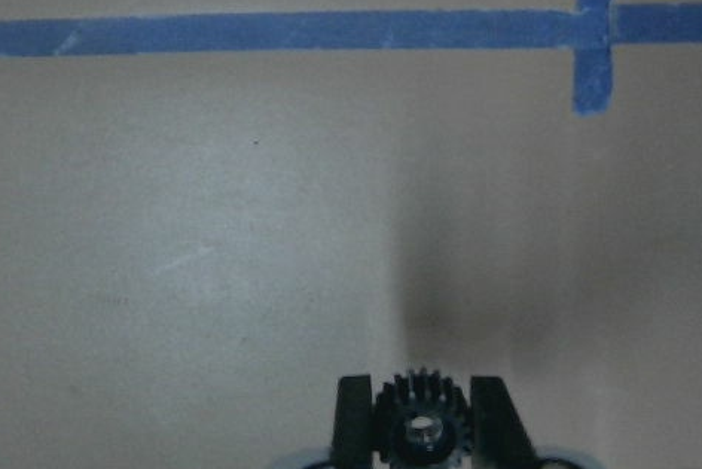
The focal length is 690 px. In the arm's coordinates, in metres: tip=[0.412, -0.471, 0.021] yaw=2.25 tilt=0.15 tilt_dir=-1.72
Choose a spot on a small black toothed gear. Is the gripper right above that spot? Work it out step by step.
Small black toothed gear: pixel (421, 413)
Where the gripper would land: (421, 420)
Offset right in the picture ≈ 0.001 m
Offset up in the picture ≈ 0.004 m
Picture right, in the arm's axes = (cos(yaw), sin(yaw)) = (cos(2.25), sin(2.25)) = (-0.628, 0.778)
Picture up, in the arm's axes = (-sin(yaw), cos(yaw)) = (-0.778, -0.628)
Move = offset right × picture right + offset up × picture up = 0.001 × (-0.628, 0.778) + 0.004 × (-0.778, -0.628) = (-0.004, -0.002) m
Target = tip + move = (0.412, -0.471) + (-0.004, -0.002) = (0.408, -0.473) m
Length of the move = √((-0.004)² + (-0.002)²) = 0.004 m
Lined up (within 0.02 m)? 0.004 < 0.02, so yes
